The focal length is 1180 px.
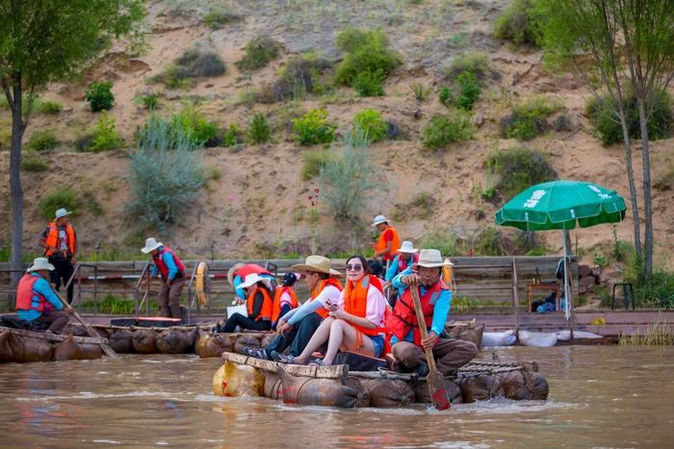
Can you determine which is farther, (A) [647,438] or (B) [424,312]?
(B) [424,312]

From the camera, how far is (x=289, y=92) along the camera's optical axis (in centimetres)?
3831

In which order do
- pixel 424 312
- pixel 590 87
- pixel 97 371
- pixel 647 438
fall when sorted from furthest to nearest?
pixel 590 87 → pixel 97 371 → pixel 424 312 → pixel 647 438

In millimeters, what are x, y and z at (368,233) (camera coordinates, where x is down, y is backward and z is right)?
(229, -31281, 827)

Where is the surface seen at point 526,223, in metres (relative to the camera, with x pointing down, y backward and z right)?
(-0.02, -24.86, 3.97)

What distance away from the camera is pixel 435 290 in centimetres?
1278

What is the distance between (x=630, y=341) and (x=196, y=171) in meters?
15.5

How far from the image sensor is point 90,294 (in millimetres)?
28000

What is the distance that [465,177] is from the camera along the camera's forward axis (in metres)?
32.6

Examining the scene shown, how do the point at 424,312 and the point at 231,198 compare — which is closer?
the point at 424,312

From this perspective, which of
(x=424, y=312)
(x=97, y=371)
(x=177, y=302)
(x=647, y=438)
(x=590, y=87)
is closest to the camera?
(x=647, y=438)

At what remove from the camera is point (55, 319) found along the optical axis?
1956 cm

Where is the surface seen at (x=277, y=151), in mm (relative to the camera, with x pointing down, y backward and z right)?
(-2116, -34219, -1712)

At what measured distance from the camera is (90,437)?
10.3 metres

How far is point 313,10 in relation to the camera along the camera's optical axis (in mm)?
43938

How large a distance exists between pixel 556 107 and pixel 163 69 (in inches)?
543

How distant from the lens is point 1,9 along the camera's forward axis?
27.4m

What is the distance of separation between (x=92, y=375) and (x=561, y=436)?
8381 millimetres

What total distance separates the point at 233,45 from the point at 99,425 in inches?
1248

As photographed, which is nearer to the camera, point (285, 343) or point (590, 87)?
point (285, 343)

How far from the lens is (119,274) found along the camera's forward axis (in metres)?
28.0

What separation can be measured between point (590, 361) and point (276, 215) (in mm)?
15011

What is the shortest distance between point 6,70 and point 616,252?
49.6ft
